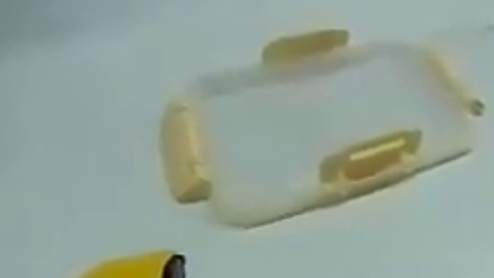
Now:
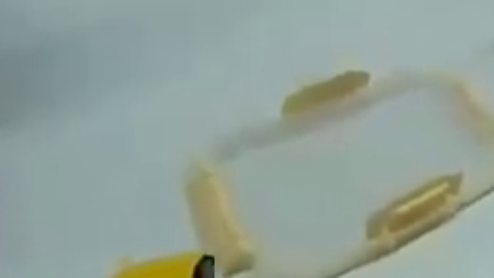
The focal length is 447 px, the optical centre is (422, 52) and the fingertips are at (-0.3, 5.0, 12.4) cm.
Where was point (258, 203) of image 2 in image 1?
[226, 139]
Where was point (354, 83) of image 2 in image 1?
[333, 41]
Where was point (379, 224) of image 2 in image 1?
[334, 169]
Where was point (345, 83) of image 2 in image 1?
[325, 39]
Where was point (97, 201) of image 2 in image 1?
[77, 125]
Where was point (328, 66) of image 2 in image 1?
[312, 24]
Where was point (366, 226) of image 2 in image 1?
[321, 169]
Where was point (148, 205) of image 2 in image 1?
[123, 133]
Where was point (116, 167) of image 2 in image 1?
[99, 96]
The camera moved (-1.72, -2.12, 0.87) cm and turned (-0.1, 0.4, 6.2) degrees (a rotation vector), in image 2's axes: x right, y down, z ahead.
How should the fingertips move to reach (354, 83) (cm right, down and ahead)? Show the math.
Same point in image 1: (333, 41)
Lens distortion: small
Corrected for the turn = (333, 41) rotated by (0.1, -0.4, -6.2) degrees = (329, 50)
Shift in y = 50 − 83 = -33 px
Pixels from centre = 50 − 52 = -2 px
Depth = (focal length × move down − pixels from centre × move ahead) / shift = (447 × (-2.12) − (-2) × 0.87) / (-33) = (-947.64 − (-1.74)) / (-33) = -945.9 / (-33) = 28.7 cm
Right of the camera = (x − centre x) × depth / focal length = (354 − 422) × 28.7 / 447 = -4.4 cm
Down from the camera = (y − centre y) × depth / focal length = (83 − 52) × 28.7 / 447 = 2.0 cm
Offset = (right, down, depth) − fingertips = (-4.4, 2.0, 28.7) − (-0.3, 5.0, 12.4) = (-4.1, -3.0, 16.3) cm
Between the fingers? no
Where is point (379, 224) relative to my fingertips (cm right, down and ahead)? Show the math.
Same point in image 1: (334, 169)
Lens distortion: too large to triangulate
Depth by eye ≈ 20.9 cm
Right of the camera ≈ -2.1 cm
Down from the camera ≈ 8.5 cm
Offset = (right, down, depth) − fingertips = (-2.1, 8.5, 20.9) − (-0.3, 5.0, 12.4) = (-1.8, 3.5, 8.5) cm
Between the fingers? no
